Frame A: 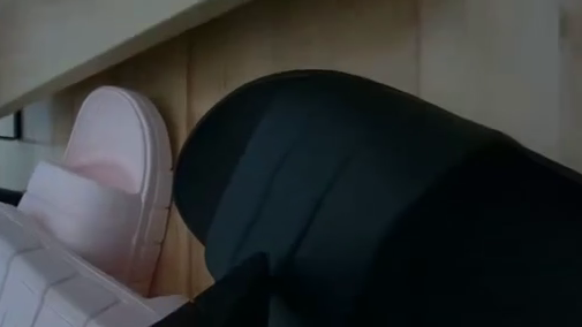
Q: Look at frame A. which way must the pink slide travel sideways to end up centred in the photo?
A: right
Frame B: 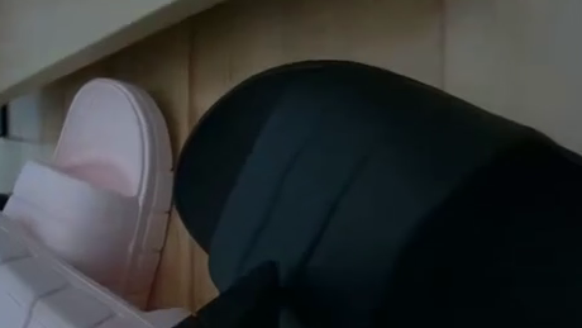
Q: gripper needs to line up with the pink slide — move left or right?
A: left
